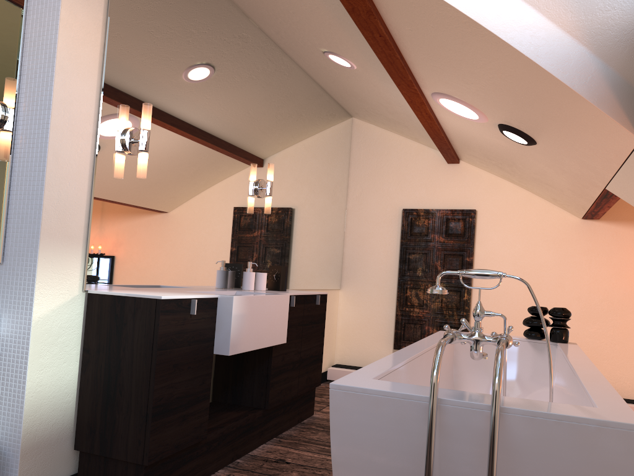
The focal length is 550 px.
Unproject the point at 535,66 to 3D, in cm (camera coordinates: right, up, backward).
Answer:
(81, 71, -203)

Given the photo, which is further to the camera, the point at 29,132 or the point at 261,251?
the point at 261,251

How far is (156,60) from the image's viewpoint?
2584mm

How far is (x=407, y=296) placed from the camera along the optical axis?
495 cm

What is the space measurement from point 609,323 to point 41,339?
4122 mm

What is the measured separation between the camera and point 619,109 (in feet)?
6.84

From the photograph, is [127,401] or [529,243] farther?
[529,243]

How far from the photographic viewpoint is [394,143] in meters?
5.15

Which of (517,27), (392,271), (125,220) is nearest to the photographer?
(517,27)

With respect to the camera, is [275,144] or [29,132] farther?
[275,144]

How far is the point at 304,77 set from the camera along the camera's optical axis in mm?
4200

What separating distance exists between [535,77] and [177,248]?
5.94 ft

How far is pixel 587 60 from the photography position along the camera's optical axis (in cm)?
205

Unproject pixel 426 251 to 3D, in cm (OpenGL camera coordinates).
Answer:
(98, 8, -491)

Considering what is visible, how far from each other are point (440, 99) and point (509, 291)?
2151 mm

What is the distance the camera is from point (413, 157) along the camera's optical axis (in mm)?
5074

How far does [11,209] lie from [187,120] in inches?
40.9

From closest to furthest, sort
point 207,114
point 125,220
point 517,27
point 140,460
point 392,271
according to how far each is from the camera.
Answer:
1. point 517,27
2. point 140,460
3. point 125,220
4. point 207,114
5. point 392,271

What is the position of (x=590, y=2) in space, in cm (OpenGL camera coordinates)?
(98, 92, -196)

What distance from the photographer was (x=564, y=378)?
101 inches

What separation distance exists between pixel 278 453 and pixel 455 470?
5.38ft

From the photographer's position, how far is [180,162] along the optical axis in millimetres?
2777

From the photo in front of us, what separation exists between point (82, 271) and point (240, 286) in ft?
4.23
